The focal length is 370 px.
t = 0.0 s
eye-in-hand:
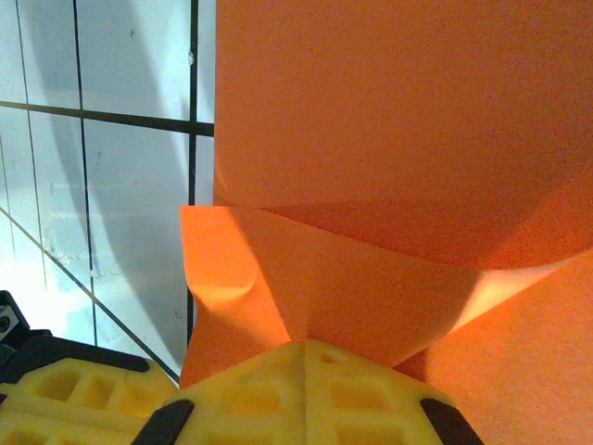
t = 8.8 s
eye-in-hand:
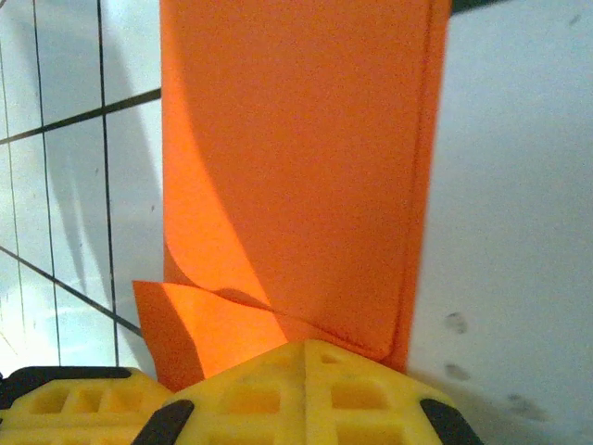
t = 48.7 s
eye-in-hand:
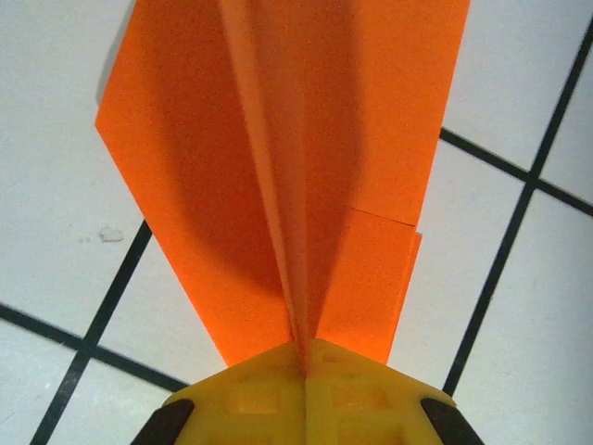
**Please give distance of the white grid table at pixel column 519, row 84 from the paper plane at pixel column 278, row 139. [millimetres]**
81 mm

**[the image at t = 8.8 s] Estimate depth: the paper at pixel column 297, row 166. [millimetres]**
93 mm

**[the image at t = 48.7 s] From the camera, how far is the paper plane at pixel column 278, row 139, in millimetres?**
104 mm

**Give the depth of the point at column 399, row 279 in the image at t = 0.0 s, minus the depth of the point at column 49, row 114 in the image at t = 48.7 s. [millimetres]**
-28 mm

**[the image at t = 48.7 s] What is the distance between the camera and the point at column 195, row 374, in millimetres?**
102 mm

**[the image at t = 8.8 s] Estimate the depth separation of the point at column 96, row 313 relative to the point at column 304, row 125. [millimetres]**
107 mm

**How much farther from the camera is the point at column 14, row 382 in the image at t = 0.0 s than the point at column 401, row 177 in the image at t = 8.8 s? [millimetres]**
31 mm

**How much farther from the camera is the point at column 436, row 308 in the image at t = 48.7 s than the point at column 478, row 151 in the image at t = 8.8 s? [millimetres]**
45 mm

